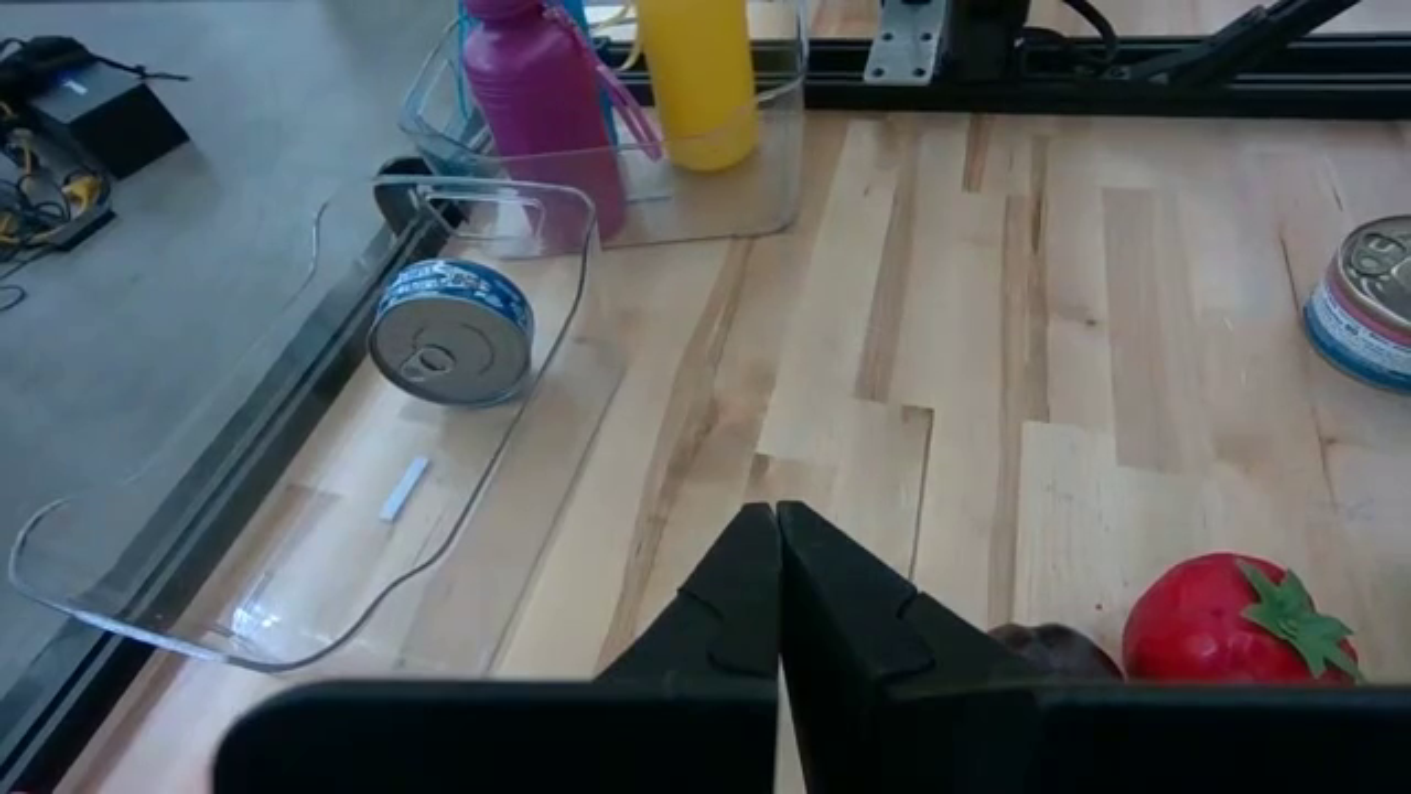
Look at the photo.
closer to camera: the yellow bottle or the tin can at (x=453, y=323)? the tin can
To grasp the tin can at (x=453, y=323), what opening width is needed? 84 mm
